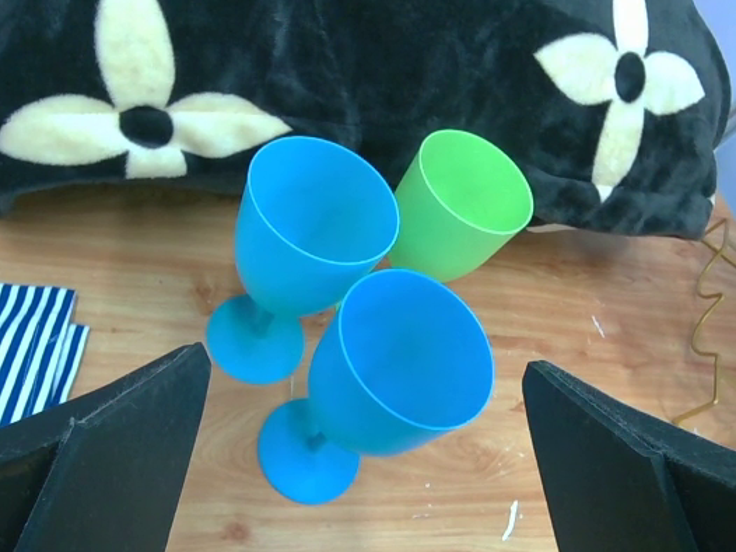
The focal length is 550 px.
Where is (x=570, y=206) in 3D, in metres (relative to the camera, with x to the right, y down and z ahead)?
(0.165, -0.057, 0.450)

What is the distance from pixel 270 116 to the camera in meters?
0.357

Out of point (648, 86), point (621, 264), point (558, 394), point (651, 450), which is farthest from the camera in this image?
point (621, 264)

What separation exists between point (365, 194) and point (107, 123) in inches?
6.06

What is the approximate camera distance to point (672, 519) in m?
0.076

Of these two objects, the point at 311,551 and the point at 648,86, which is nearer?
the point at 311,551

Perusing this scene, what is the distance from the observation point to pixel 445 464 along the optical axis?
16.35 inches

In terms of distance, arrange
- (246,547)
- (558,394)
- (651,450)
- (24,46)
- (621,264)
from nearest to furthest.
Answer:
(651,450)
(558,394)
(24,46)
(246,547)
(621,264)

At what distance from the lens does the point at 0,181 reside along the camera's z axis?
310 millimetres

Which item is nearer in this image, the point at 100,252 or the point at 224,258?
the point at 100,252

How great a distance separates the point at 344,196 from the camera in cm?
32.9

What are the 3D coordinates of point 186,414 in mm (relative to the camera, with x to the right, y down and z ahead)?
(-45, 34, 133)

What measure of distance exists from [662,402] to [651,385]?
0.019 meters

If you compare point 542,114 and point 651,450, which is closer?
point 651,450

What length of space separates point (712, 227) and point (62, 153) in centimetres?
82.0

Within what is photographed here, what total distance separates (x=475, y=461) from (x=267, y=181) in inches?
10.68

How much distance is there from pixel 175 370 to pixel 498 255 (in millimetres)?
484

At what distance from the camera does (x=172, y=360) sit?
0.130m

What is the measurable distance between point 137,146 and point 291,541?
0.262 meters

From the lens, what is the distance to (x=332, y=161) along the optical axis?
0.316m

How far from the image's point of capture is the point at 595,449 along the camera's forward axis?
0.335 ft

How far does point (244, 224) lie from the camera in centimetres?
28.4

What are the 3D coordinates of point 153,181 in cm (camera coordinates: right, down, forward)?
(-13.4, -5.9, 34.1)
